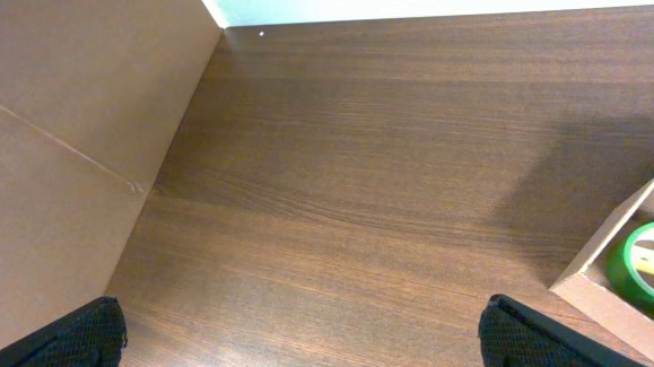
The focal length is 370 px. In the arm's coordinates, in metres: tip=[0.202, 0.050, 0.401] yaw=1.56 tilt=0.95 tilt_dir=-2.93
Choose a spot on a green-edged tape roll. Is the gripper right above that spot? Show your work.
Green-edged tape roll: pixel (630, 285)
Going straight down, the gripper lands at: (407, 358)
Error right in the picture ≈ 0.238 m
Error up in the picture ≈ 0.068 m
Picture right, in the arm's axes = (cos(yaw), sin(yaw)) = (cos(1.56), sin(1.56)) = (0.011, 1.000)
Picture up, in the arm's axes = (-sin(yaw), cos(yaw)) = (-1.000, 0.011)
Move = error right × picture right + error up × picture up = 0.238 × (0.011, 1.000) + 0.068 × (-1.000, 0.011) = (-0.065, 0.239) m
Goal = tip + move = (0.202, 0.050) + (-0.065, 0.239) = (0.137, 0.289) m
Length of the move = √((-0.065)² + 0.239²) = 0.248 m
Lined up (within 0.02 m)? 0.248 ≥ 0.02, so no
